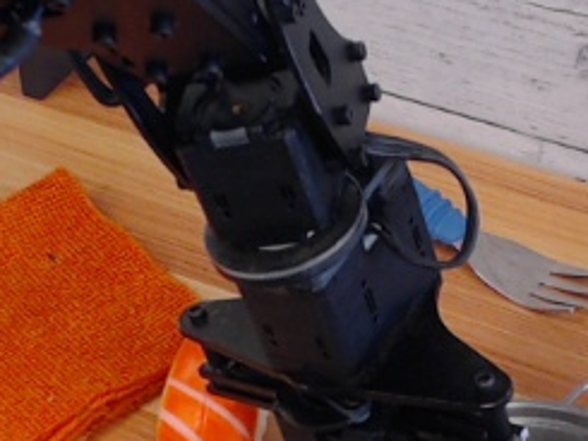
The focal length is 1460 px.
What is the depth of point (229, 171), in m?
0.330
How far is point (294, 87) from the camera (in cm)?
32.7
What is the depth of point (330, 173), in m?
0.345
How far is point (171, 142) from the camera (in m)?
0.340
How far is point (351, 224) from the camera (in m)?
0.342
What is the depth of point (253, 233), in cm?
34.2
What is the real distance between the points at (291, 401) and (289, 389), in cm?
0.4
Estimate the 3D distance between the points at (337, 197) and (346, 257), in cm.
1.5
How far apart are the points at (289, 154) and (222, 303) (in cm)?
9.1
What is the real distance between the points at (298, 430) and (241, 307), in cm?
3.9
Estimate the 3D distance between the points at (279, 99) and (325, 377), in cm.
7.9
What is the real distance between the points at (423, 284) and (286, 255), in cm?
5.7
